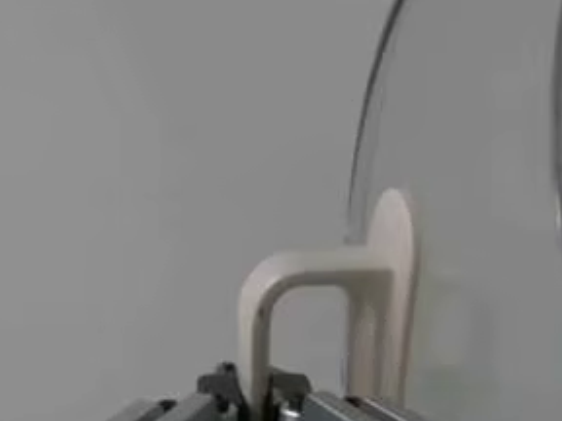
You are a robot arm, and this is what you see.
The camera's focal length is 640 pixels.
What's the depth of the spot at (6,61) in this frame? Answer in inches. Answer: ~21.1 inches
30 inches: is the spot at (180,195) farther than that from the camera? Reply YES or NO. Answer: NO
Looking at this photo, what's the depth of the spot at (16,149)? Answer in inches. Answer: ~21.6 inches
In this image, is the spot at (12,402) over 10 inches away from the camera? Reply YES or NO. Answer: YES
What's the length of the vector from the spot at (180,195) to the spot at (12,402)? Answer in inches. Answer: ~10.4 inches
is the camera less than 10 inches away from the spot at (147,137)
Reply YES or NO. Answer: NO
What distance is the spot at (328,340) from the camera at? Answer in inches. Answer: ~22.6 inches
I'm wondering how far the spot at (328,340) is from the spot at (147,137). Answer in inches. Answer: ~9.4 inches
